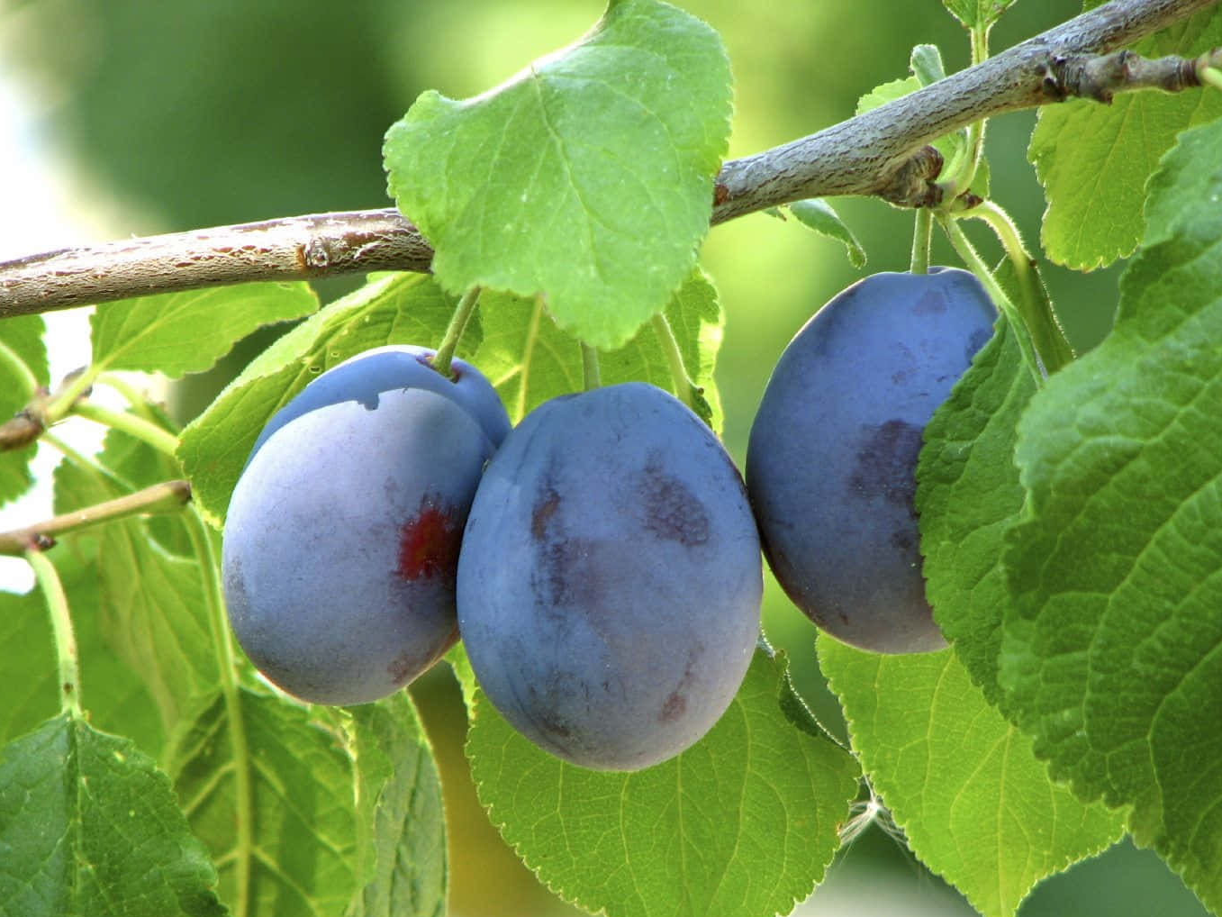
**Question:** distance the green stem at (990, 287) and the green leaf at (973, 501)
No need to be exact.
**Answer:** Approximately 32 millimetres

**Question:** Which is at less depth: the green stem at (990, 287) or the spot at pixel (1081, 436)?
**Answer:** The spot at pixel (1081, 436)

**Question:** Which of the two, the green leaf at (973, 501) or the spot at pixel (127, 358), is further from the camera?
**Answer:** The spot at pixel (127, 358)

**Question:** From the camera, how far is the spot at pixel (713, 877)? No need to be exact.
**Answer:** Approximately 315 millimetres

